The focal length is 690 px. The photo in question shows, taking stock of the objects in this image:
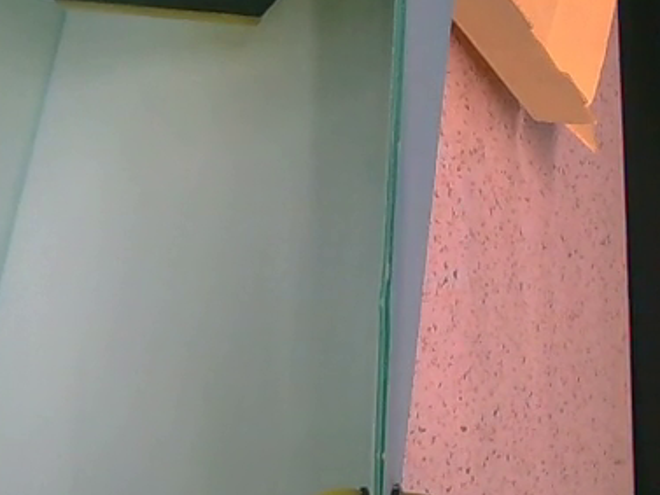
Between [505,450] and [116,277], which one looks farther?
[505,450]

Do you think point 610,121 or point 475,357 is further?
point 610,121

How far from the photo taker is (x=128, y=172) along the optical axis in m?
0.159

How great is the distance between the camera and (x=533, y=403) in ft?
1.220

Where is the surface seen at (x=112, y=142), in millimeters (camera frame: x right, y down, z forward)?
(-50, -24, 161)

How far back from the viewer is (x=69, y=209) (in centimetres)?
16.2

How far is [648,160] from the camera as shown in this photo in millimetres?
504

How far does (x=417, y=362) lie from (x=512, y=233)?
0.360 ft

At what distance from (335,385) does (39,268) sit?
3.00 inches

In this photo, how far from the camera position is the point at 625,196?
0.513 m

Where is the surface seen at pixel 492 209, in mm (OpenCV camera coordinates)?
(83, -19, 347)

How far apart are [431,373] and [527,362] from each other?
3.86 inches

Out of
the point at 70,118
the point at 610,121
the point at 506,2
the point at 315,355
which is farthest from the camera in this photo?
the point at 610,121

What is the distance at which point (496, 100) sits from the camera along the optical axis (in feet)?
1.168

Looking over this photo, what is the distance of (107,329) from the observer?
0.154m

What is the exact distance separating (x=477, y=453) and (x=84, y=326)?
223 millimetres

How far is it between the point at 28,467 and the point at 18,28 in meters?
0.099

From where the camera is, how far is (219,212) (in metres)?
0.151

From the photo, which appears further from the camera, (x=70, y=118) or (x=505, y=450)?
(x=505, y=450)

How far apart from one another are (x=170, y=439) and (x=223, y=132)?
0.221 feet

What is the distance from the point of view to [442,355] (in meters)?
0.303

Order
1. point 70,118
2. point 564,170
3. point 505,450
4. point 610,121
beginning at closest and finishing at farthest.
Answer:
point 70,118 < point 505,450 < point 564,170 < point 610,121

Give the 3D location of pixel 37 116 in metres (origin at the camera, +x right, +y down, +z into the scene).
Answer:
(-0.069, -0.031, 0.168)
